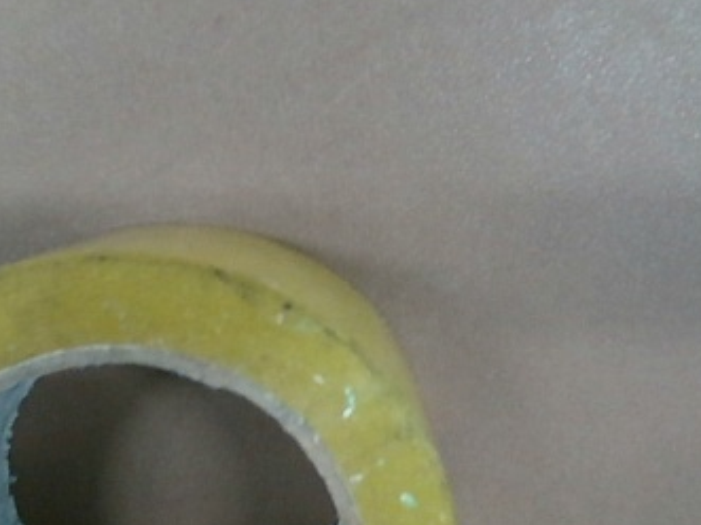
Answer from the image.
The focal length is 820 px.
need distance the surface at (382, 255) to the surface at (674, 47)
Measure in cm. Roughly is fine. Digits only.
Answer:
7
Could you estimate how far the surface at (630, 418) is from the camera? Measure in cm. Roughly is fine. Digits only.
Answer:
16
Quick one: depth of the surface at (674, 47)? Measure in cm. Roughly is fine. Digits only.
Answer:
15
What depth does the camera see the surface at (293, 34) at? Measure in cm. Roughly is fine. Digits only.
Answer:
15
